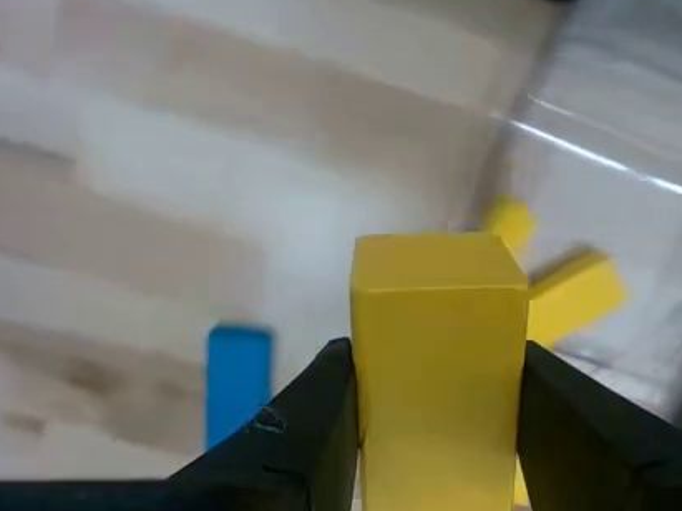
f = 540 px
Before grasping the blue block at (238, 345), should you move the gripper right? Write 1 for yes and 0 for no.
0
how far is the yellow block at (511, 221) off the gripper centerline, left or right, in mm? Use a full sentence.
The lateral offset of the yellow block at (511, 221) from the gripper fingertips is 40 mm to the right.
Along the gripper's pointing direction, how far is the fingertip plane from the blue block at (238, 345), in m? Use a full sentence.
The forward distance from the fingertips along the gripper's axis to the blue block at (238, 345) is 0.136 m.
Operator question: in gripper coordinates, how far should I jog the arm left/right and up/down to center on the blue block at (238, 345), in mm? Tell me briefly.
You'd move 86 mm to the left and 67 mm down.
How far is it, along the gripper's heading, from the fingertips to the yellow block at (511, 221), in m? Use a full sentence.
The forward offset of the yellow block at (511, 221) from the gripper's fingertips along the gripper's pointing direction is 0.129 m.
